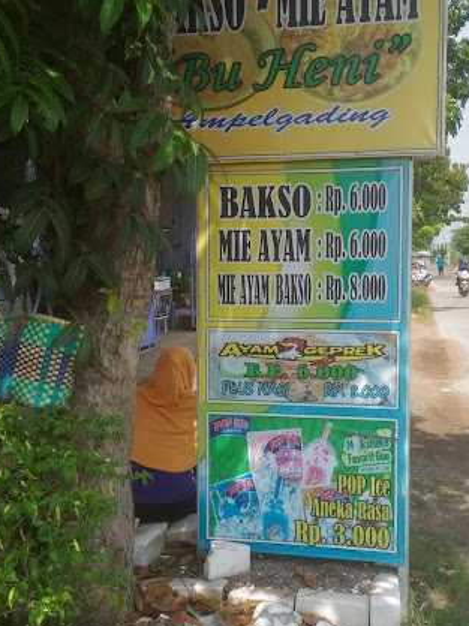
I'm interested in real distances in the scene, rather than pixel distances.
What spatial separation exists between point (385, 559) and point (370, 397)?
2.39ft

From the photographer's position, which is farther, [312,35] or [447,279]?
[447,279]

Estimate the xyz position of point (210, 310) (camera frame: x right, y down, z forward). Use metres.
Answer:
(-0.11, -0.01, 3.75)

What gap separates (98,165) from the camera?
8.87 ft

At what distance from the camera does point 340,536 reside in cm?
361

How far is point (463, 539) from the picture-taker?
471 cm

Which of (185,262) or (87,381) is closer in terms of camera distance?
(87,381)

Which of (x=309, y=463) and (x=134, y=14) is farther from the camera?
(x=309, y=463)

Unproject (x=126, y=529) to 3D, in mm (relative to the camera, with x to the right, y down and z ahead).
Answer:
(-422, 850, 3159)

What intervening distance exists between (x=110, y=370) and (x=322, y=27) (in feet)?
5.75

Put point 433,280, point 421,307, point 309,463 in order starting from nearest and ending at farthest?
point 309,463, point 421,307, point 433,280

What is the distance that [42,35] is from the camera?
2589 millimetres

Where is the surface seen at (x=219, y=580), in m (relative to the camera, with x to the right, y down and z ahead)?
(-0.07, 1.18, 3.54)

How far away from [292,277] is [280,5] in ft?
3.97

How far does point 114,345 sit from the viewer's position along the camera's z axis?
3.04 m

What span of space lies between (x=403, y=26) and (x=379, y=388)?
5.16 ft

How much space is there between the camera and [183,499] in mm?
4154

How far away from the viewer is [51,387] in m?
2.85

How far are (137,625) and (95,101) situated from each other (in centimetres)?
196

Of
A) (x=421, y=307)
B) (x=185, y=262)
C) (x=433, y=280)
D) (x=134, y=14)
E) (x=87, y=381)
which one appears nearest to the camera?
(x=134, y=14)

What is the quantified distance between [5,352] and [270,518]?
1531mm

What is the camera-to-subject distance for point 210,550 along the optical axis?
368 centimetres

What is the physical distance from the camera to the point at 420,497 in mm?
5548
